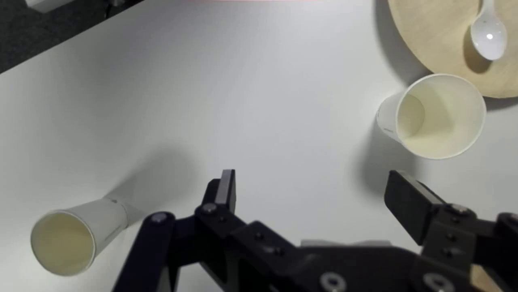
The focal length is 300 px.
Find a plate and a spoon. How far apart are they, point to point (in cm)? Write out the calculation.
Plate: at (437, 36), depth ≈ 34.0 cm
Spoon: at (489, 36), depth ≈ 33.5 cm
Difference across the image ≈ 5.6 cm
Depth difference = 34.0 - 33.5 = 0.5 cm
Distance = sqrt(difference across the image^2 + depth difference^2) = sqrt(5.6^2 + 0.5^2) = 5.6 cm
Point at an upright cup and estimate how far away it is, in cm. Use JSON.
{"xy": [441, 117], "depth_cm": 32.5}
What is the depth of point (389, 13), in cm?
34.6
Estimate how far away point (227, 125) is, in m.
0.378
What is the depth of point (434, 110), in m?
0.334
